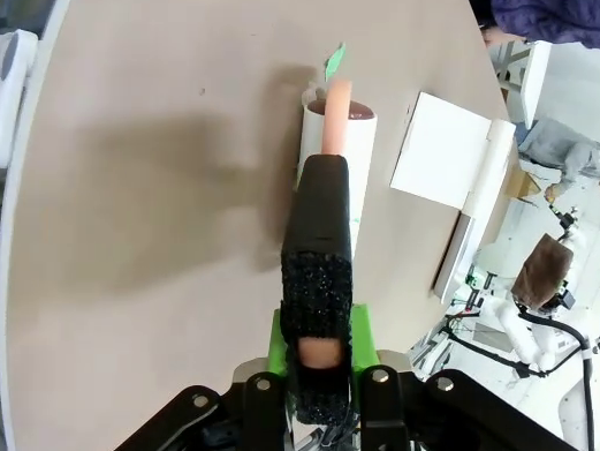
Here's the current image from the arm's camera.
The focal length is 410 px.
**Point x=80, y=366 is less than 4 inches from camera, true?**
No.

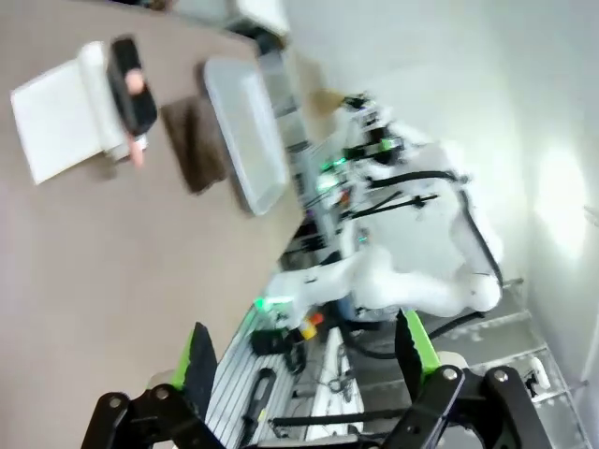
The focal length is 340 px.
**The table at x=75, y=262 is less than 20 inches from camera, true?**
Yes.

